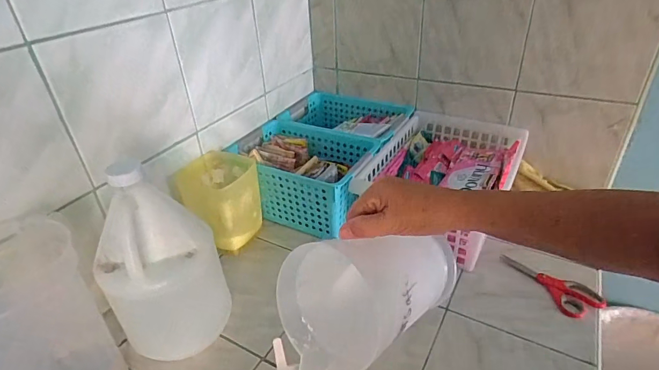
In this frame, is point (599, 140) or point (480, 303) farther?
point (599, 140)

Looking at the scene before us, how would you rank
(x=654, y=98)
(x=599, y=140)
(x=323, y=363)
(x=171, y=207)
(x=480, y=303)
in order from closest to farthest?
(x=323, y=363) < (x=171, y=207) < (x=480, y=303) < (x=654, y=98) < (x=599, y=140)

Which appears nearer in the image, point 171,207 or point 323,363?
point 323,363

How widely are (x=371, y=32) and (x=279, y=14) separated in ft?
0.700

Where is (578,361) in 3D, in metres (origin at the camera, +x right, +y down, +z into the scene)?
(0.331, 0.235, 0.526)

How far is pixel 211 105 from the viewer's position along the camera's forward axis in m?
0.725

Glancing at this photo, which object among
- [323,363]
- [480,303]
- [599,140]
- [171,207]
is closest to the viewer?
[323,363]

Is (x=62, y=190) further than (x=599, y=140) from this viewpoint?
No

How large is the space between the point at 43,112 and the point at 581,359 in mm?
759

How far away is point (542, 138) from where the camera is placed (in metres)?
0.806

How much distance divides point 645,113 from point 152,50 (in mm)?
834

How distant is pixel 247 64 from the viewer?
0.780 metres

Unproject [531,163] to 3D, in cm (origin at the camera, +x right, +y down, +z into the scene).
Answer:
(42.6, -4.6, 83.7)

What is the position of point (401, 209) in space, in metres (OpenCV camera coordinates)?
(0.063, 0.022, 0.351)

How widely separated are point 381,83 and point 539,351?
62.1 cm

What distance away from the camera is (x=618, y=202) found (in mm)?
355

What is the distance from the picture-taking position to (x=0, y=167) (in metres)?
0.460

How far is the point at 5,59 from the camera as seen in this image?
437mm

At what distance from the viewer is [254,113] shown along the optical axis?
0.835 m

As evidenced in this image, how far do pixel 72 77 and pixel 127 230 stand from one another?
21.5cm

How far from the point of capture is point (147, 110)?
1.995ft

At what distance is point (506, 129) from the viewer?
2.686 feet

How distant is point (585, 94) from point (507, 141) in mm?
158
